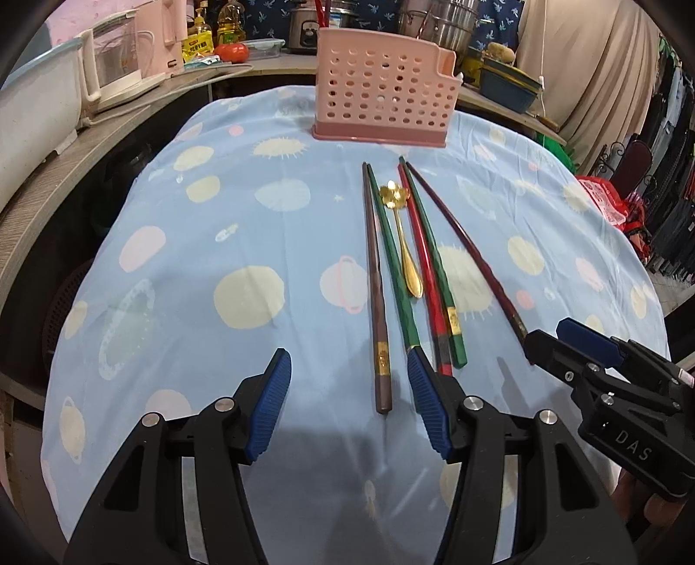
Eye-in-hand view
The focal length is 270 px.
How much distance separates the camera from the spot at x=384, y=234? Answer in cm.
Estimated at 20.5 cm.
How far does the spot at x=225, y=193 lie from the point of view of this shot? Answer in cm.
Estimated at 21.5 cm.
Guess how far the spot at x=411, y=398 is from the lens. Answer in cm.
Close to 13.4 cm.
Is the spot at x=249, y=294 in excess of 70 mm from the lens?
yes
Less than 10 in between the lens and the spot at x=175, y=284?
yes
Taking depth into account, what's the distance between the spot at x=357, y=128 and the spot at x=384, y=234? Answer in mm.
About 175 mm apart.
